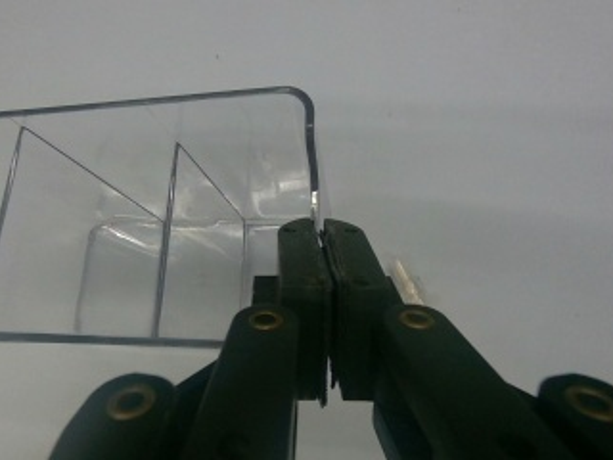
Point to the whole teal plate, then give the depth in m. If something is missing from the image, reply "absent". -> absent
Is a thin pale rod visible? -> yep
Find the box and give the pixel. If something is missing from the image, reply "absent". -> (113, 221)
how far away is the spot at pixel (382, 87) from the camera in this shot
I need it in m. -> 0.214
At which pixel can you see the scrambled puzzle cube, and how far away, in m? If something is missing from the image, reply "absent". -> absent
